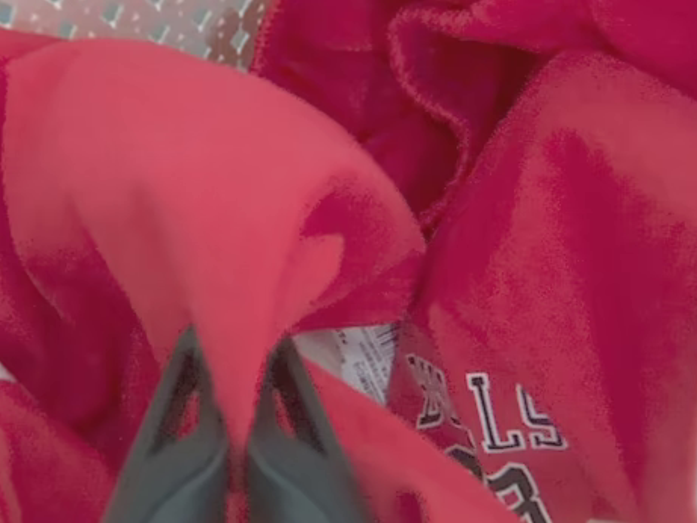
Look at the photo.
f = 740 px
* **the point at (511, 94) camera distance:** 7 in
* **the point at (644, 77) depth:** 6 in
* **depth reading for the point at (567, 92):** 6 in
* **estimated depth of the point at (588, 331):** 6 in
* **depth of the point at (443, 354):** 7 in
